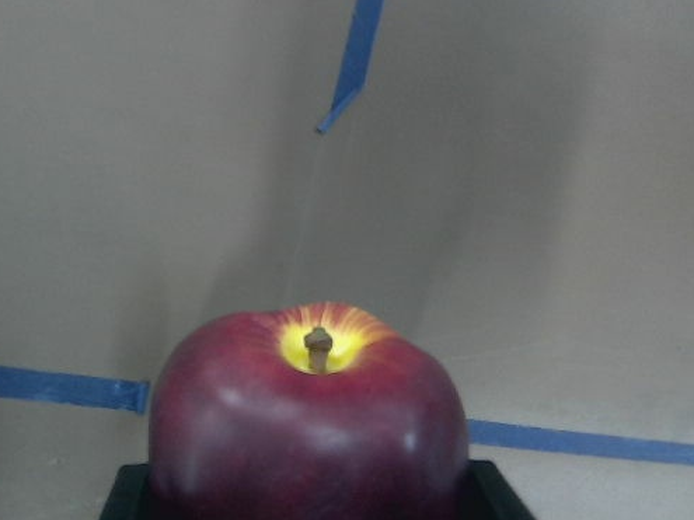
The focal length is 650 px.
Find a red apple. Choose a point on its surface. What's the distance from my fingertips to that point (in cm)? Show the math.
Where the fingertips would meet: at (303, 489), depth: about 16.0 cm
Red apple: at (310, 432), depth: about 14.2 cm
Forward = object depth - fingertip depth = 14.2 - 16.0 = -1.8 cm
Right of the fingertips: about 0.0 cm
Down from the fingertips: about -1.9 cm
Straight-line distance = sqrt(forward^2 + right^2 + down^2) = sqrt((-1.8)^2 + 0.0^2 + (-1.9)^2) = 2.6 cm
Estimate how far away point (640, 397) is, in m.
0.28
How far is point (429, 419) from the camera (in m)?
0.15
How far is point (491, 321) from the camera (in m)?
0.25
